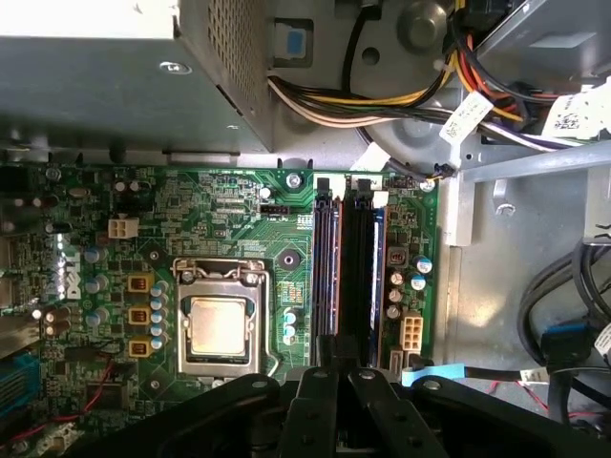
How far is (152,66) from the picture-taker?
0.075m

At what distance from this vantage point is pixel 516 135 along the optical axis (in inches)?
7.30

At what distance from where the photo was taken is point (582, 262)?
19.8cm

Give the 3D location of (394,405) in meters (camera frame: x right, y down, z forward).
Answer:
(0.023, 0.044, 0.095)

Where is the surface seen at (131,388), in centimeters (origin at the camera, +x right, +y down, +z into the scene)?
(-10.1, 9.0, 21.6)

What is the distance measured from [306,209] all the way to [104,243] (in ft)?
0.370

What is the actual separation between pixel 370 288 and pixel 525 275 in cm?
10.4

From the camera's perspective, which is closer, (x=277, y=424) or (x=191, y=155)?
(x=277, y=424)

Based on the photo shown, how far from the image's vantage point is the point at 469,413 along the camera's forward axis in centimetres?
9.4

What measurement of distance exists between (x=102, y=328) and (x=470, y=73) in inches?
9.12

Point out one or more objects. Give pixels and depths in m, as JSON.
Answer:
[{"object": "power supply", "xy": [106, 77], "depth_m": 0.083}, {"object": "motherboard", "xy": [221, 200], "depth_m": 0.207}, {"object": "CPU socket", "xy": [218, 325], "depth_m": 0.208}]

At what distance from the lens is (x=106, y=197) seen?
0.207 m

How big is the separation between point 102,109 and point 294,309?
5.39 inches

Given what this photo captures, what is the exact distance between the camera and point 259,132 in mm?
161

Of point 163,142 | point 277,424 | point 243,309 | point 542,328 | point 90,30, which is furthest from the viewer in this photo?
point 542,328

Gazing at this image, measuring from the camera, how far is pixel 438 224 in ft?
0.705

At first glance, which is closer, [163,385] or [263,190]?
[263,190]

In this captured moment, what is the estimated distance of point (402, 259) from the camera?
7.93 inches
